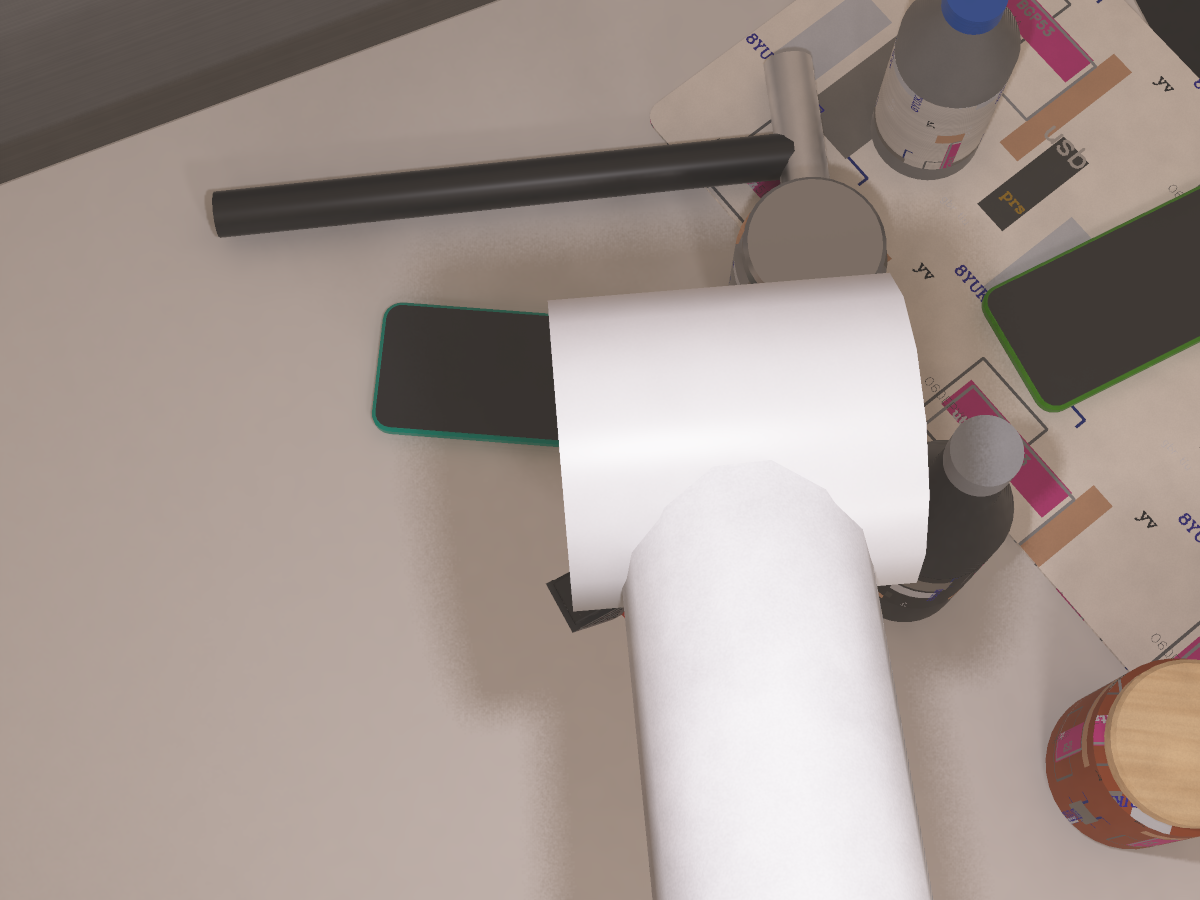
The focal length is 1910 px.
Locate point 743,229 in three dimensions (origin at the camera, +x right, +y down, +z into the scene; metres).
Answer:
(0.069, -0.106, 0.922)

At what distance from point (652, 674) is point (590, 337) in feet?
0.331

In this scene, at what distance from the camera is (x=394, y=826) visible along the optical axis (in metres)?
0.961

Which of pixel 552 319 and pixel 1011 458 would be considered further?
pixel 1011 458

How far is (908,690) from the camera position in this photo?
3.209 ft

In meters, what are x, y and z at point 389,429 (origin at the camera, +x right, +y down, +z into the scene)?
(-0.111, -0.011, 1.007)

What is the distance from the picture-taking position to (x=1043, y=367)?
1.011 metres

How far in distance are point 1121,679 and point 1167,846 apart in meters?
0.135

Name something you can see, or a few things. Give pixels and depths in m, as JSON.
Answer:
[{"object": "hammer", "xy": [552, 174], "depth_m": 1.022}]

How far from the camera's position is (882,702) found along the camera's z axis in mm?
522

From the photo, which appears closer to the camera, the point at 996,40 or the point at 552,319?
the point at 552,319

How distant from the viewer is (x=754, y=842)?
487 millimetres

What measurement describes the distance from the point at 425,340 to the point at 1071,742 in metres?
0.389

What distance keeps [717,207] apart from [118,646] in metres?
0.395

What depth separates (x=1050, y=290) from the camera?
3.354 feet

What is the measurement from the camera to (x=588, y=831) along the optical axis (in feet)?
3.150

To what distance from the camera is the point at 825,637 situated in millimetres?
520

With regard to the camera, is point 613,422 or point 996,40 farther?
point 996,40
